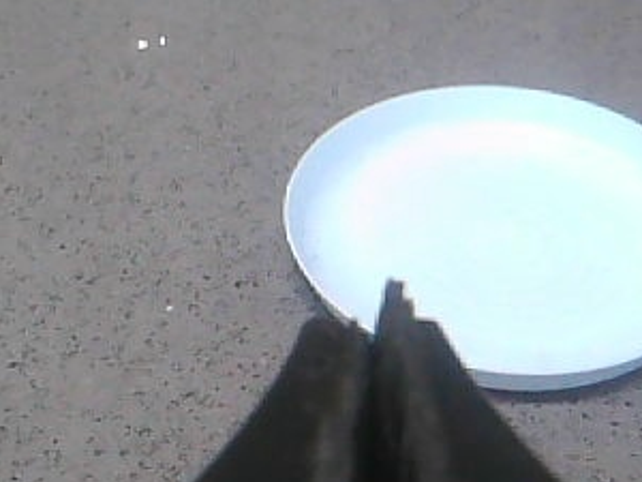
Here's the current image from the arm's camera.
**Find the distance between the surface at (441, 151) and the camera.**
approximately 49.3 cm

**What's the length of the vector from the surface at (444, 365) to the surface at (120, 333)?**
approximately 31.5 cm

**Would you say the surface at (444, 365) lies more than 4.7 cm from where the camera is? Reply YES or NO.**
YES

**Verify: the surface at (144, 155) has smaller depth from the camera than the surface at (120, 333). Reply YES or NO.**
NO

